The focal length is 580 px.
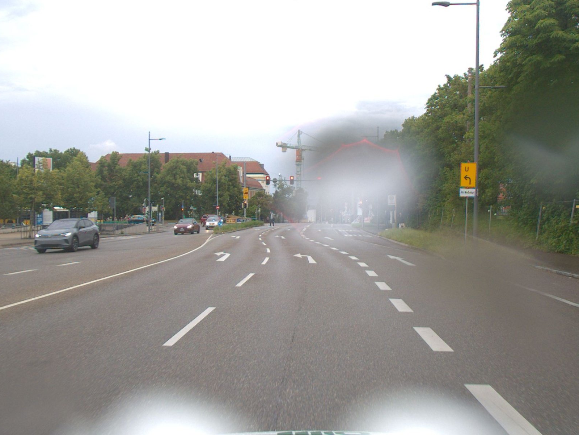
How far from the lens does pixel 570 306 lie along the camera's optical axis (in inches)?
424

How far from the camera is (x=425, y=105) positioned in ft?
166

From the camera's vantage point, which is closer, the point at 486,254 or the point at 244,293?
the point at 244,293

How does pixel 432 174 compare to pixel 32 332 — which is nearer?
pixel 32 332

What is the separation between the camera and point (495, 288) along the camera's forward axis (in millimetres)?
13802

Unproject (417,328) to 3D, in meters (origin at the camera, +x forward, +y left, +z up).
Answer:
(8.42, -1.84, -1.52)

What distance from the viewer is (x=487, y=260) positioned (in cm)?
2095

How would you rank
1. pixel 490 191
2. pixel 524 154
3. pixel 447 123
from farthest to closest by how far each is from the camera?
pixel 447 123
pixel 490 191
pixel 524 154

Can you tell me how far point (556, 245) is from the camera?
23.3 metres

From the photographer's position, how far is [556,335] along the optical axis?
816cm

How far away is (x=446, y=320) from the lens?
364 inches

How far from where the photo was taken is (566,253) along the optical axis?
2269 cm

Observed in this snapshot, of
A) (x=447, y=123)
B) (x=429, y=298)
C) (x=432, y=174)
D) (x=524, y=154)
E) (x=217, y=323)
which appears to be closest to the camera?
(x=217, y=323)

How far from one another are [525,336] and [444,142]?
4237 cm

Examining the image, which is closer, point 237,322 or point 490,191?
point 237,322

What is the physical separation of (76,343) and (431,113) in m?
46.5

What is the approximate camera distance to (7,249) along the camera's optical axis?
109 ft

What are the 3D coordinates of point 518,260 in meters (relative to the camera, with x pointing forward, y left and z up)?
(19.79, -7.78, -1.40)

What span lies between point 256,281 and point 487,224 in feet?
79.6

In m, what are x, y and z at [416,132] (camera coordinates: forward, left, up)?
(61.88, -13.51, 8.63)

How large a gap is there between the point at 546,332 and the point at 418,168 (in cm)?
4632

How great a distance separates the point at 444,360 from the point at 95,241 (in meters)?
28.0

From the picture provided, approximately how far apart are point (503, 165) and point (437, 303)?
23.1m
